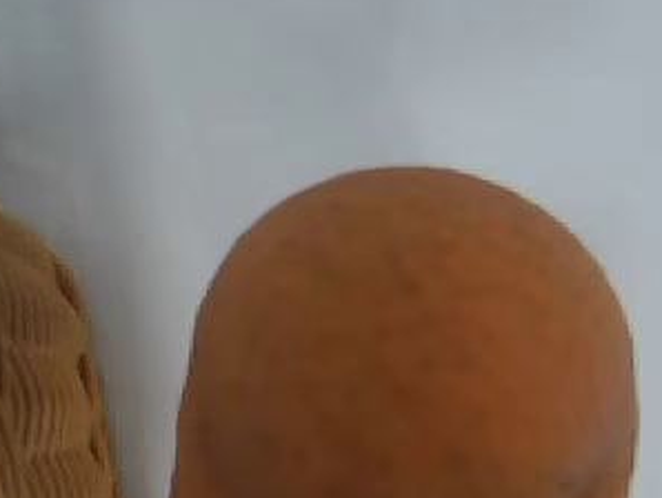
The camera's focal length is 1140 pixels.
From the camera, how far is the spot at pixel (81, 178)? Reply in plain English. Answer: From the lens, the spot at pixel (81, 178) is about 30.9 cm away.
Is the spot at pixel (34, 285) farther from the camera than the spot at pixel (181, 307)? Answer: no
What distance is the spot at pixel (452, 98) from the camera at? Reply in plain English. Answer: The camera sees the spot at pixel (452, 98) at a depth of 27.8 cm.
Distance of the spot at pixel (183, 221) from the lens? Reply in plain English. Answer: The spot at pixel (183, 221) appears at a camera distance of 29.9 cm.
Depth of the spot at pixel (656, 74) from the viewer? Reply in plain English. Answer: The camera is separated from the spot at pixel (656, 74) by 26.5 cm.
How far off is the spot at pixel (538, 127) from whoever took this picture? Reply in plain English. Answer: The spot at pixel (538, 127) appears at a camera distance of 27.2 cm.
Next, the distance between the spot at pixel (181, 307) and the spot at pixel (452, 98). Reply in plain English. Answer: The distance of the spot at pixel (181, 307) from the spot at pixel (452, 98) is about 8.9 cm.
